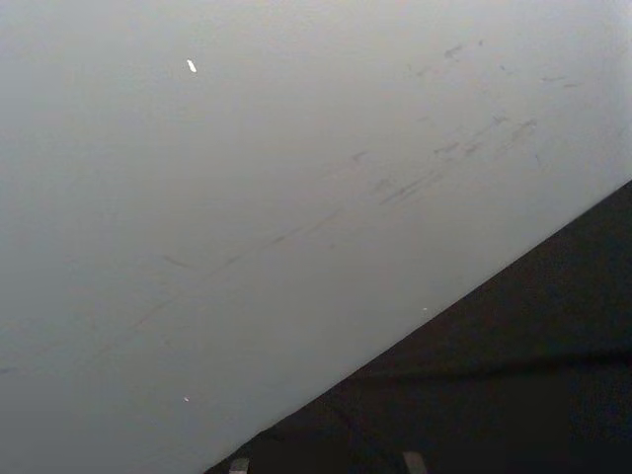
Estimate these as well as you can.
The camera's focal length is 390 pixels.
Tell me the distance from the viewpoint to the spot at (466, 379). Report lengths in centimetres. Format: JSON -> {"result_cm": 33.3}
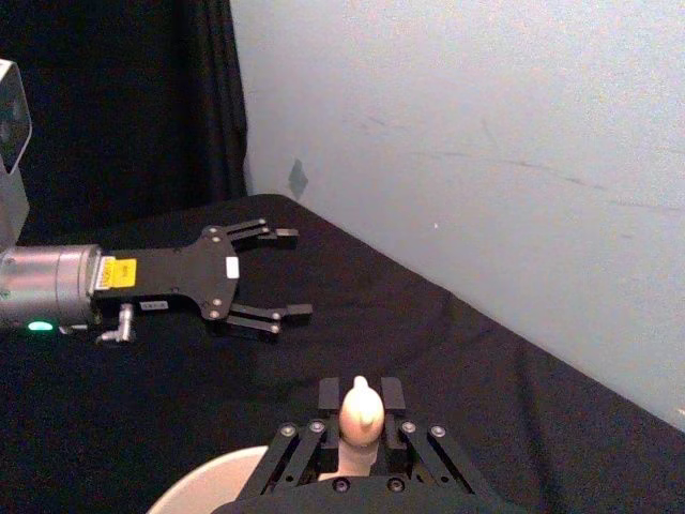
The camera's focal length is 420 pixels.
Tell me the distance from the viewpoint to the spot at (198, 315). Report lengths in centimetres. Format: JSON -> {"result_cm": 30.1}
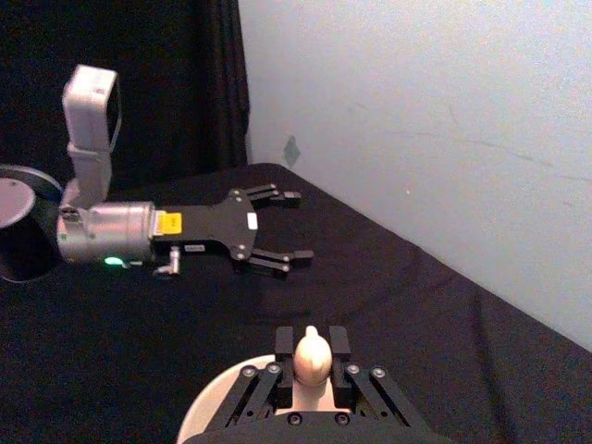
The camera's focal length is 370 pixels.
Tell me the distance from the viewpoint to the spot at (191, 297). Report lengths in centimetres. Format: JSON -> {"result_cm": 46.5}
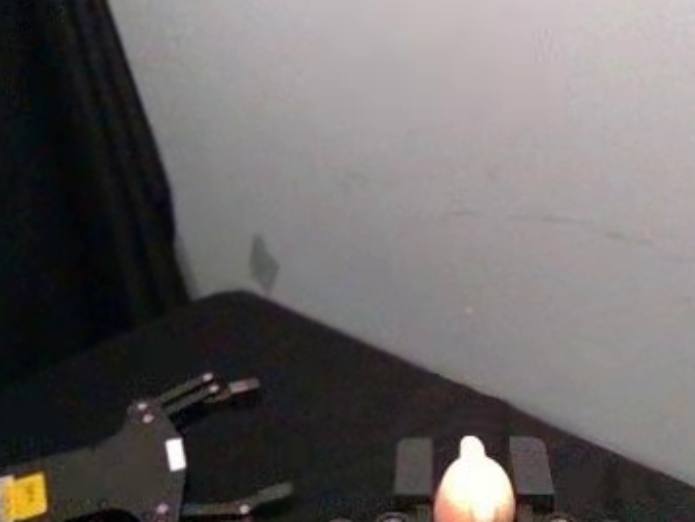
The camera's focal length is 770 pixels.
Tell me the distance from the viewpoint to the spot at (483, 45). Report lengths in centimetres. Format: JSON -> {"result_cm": 52.9}
